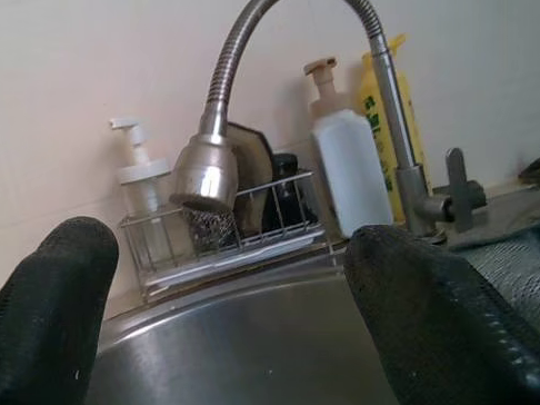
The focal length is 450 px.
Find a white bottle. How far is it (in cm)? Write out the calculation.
Position in the image: (340, 131)
Edges: (320, 152), (372, 137)
Apparent size = sqrt((372 - 320)^2 + (152 - 137)^2) = 54 px
Real size: about 5.3 cm
Distance = focal length * real size / apparent size = 450 * 5.3 / 54 = 44.2 cm
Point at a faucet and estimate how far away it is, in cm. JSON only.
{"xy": [205, 170], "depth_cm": 26.0}
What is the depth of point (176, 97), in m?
0.509
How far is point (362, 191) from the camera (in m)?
0.456
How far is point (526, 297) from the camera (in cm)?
27.2
